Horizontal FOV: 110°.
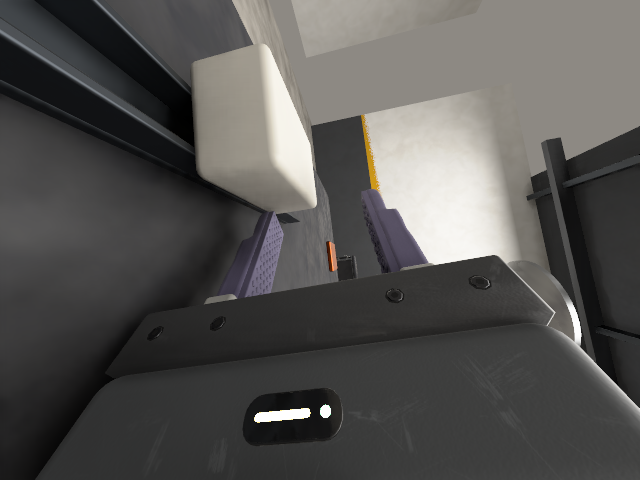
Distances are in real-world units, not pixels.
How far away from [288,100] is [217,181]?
5.3cm

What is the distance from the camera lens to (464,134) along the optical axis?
5.819 meters

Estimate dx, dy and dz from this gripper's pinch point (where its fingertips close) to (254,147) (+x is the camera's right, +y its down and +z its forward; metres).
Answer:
(-0.024, -0.016, -0.070)

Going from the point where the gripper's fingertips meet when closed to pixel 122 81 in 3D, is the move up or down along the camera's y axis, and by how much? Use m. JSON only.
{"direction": "up", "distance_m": 0.037}

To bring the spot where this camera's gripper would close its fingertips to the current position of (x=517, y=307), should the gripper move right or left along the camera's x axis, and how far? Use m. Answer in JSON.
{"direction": "right", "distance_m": 0.043}

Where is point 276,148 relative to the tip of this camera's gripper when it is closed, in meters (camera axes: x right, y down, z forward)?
(-0.016, -0.016, -0.070)

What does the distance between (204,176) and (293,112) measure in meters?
0.059

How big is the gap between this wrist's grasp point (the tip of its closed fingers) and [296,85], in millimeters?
5986

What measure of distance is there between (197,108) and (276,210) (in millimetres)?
72

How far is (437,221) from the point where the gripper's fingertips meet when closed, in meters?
6.386

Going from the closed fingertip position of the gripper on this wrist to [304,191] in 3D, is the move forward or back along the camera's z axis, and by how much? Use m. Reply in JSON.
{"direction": "back", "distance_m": 0.030}

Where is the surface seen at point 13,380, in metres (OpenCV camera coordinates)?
(-0.068, 0.031, 0.050)

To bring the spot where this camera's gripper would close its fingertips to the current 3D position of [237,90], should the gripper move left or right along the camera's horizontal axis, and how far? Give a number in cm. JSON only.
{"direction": "left", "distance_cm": 3.1}

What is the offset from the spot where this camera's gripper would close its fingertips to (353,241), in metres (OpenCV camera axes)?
(0.907, 0.058, 5.931)

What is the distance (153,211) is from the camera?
0.296ft

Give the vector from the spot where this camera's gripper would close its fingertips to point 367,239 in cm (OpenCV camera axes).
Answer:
(127.3, 0.4, 587.2)

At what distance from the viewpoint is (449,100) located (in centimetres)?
594.9

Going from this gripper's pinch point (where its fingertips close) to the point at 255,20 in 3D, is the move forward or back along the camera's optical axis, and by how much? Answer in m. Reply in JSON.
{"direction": "forward", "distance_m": 2.597}

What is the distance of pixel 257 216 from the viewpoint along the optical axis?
0.616ft

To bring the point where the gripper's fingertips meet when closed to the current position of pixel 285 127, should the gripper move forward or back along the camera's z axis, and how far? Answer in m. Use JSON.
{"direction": "back", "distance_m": 0.057}
